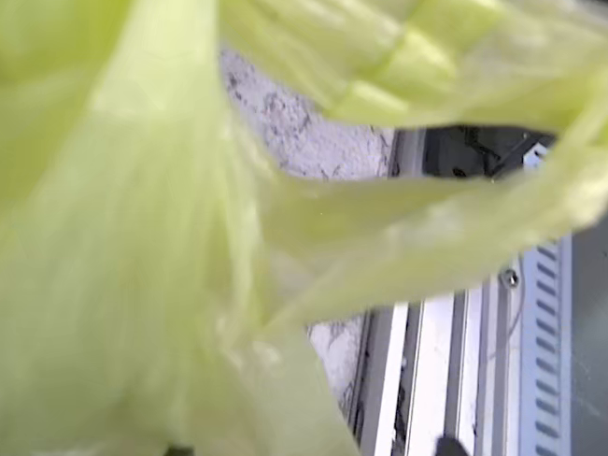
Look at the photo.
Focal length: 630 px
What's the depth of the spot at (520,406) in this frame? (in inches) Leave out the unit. 13.7
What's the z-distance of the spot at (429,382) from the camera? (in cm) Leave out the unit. 31.7
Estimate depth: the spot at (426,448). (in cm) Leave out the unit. 30.6
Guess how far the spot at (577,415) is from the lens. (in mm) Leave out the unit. 372
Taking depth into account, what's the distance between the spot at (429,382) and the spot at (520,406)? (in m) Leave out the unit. 0.064
